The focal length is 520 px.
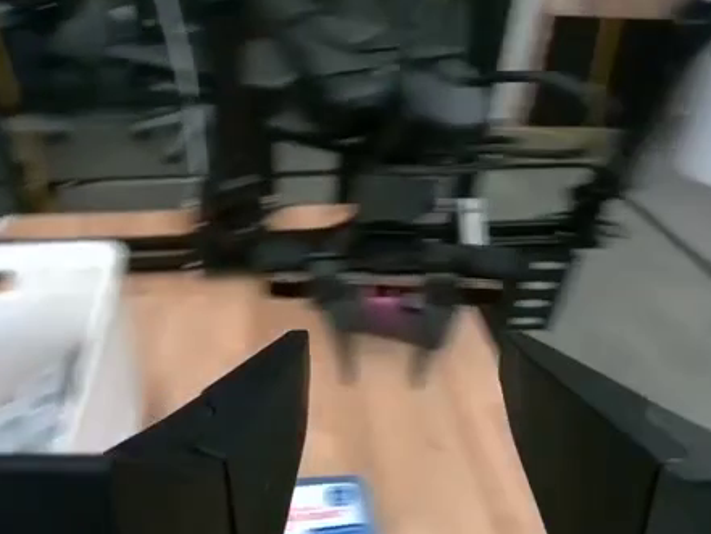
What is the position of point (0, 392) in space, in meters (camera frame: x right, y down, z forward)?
(-0.400, 0.142, 0.581)

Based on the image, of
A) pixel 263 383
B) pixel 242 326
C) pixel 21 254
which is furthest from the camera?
pixel 242 326

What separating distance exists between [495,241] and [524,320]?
0.181m

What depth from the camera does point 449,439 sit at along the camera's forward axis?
0.667 metres

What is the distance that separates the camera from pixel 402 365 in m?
0.776

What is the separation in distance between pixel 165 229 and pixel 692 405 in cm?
184.8

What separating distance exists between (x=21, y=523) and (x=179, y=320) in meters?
0.821

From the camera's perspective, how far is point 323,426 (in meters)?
0.664

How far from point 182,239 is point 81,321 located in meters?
0.449

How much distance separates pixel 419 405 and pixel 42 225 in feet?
2.604

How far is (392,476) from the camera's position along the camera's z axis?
0.612 m

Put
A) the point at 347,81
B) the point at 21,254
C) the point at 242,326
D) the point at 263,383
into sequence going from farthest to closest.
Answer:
the point at 242,326 > the point at 347,81 > the point at 21,254 > the point at 263,383

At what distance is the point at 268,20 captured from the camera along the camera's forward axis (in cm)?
62.5

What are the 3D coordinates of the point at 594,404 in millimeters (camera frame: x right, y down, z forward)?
(33, 19, 73)

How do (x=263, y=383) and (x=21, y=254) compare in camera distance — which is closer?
(x=263, y=383)

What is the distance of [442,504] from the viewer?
0.587 meters

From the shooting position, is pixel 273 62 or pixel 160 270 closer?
pixel 273 62

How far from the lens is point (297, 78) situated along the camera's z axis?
65.5cm

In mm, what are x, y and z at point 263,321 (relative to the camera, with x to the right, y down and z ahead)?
(-146, 87, 832)

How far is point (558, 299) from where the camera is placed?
110.4cm

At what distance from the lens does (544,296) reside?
3.593 ft

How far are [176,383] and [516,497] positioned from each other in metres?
0.454

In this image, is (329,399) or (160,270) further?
(160,270)
